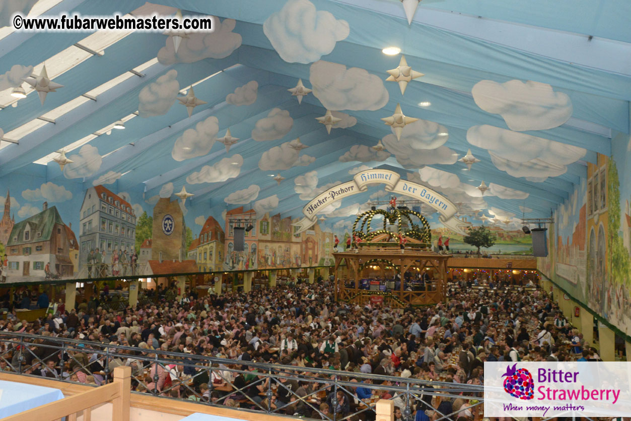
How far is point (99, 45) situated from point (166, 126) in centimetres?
521

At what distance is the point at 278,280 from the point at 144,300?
47.9 ft

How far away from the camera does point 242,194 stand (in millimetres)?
23281

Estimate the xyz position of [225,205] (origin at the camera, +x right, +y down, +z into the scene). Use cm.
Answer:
(-507, -26, 2703)

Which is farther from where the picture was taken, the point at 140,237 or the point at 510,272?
the point at 510,272

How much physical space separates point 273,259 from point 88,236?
47.8 ft

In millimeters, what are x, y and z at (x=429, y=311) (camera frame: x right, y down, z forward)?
(4039, 3592, 17047)

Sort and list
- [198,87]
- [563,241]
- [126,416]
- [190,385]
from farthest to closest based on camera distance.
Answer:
[563,241], [198,87], [190,385], [126,416]

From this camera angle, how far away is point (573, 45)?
23.1 feet

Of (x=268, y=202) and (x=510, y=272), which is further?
(x=510, y=272)

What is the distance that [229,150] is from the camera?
17891 millimetres

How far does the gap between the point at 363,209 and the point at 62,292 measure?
20.4 meters

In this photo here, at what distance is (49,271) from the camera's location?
52.8ft

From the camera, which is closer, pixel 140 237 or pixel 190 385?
pixel 190 385

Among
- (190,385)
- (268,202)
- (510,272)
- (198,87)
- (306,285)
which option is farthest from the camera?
(510,272)

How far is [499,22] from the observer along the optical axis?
7.23 m

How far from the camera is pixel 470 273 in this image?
42.3 metres

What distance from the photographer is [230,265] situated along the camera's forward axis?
26797 millimetres

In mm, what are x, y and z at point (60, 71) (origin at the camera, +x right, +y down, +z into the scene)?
(-5748, -3135, 10836)

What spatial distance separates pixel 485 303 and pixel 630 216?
14659 millimetres

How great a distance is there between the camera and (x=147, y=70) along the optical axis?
12539mm

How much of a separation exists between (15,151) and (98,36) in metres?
5.79

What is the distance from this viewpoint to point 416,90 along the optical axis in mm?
11219
